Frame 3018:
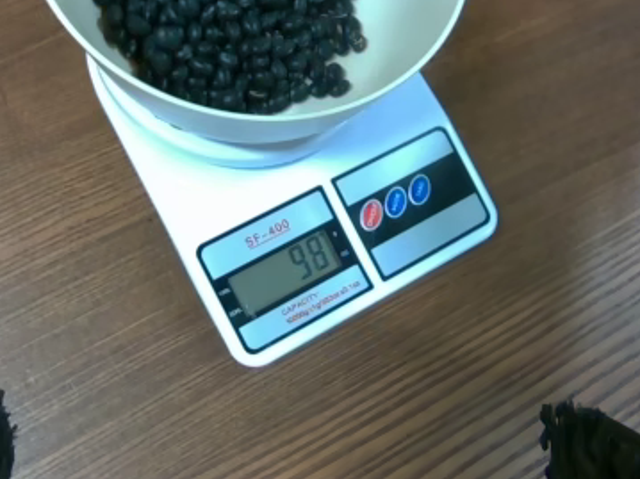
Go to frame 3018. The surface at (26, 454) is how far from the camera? 9.8 inches
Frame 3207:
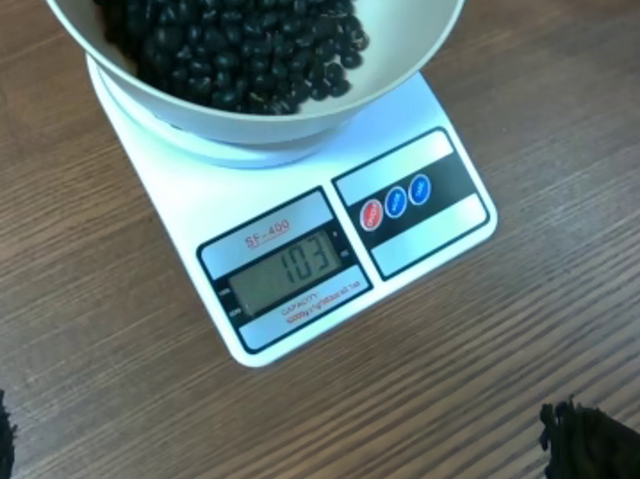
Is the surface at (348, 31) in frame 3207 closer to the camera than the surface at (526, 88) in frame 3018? yes
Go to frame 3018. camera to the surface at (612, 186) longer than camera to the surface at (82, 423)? yes
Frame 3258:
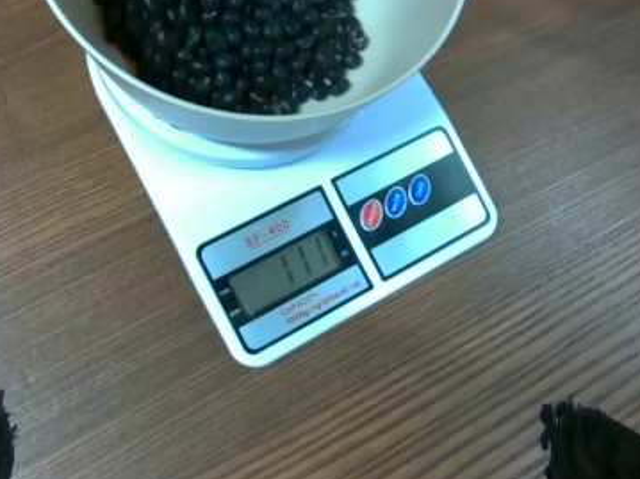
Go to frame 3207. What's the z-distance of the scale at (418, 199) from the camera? 11.4 inches
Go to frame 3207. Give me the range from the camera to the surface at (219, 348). 10.9 inches
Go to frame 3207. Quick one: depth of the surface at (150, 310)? 10.8 inches
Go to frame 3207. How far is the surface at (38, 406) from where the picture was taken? 10.0 inches
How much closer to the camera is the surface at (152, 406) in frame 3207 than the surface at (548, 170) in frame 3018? 2.6 inches
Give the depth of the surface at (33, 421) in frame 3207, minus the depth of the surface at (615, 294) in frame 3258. -2.7 inches
